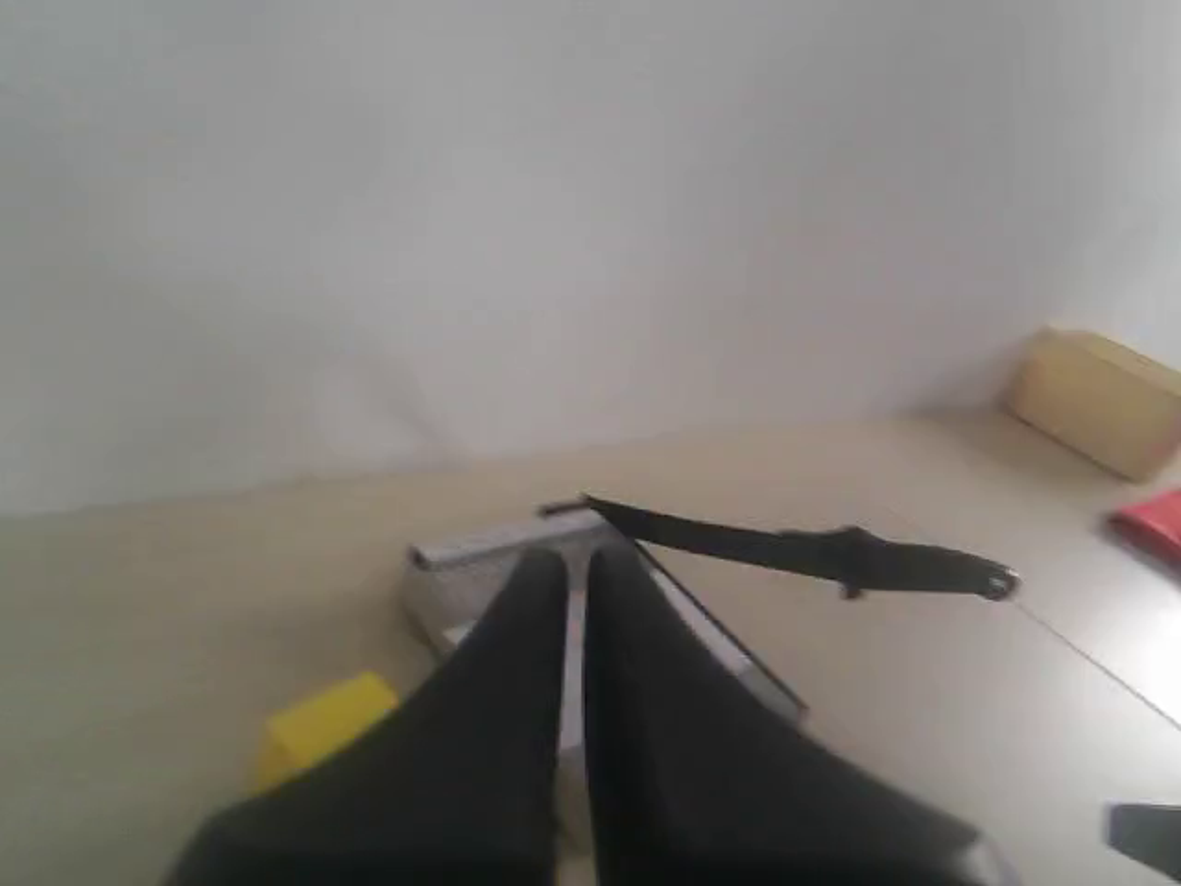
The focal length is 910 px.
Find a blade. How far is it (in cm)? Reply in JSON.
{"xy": [775, 543], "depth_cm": 60.6}
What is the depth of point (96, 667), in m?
0.519
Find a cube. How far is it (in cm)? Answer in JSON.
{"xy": [323, 722], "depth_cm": 45.5}
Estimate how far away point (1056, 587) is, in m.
0.937
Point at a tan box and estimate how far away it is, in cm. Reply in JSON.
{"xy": [1104, 397], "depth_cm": 125.3}
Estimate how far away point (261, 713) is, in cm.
52.2
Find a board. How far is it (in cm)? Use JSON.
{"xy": [473, 550], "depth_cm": 63.2}
